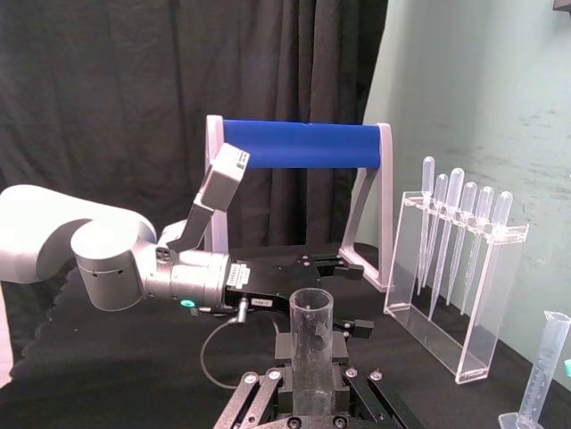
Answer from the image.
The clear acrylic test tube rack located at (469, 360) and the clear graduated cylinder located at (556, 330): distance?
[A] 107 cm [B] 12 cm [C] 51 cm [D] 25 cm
[B]
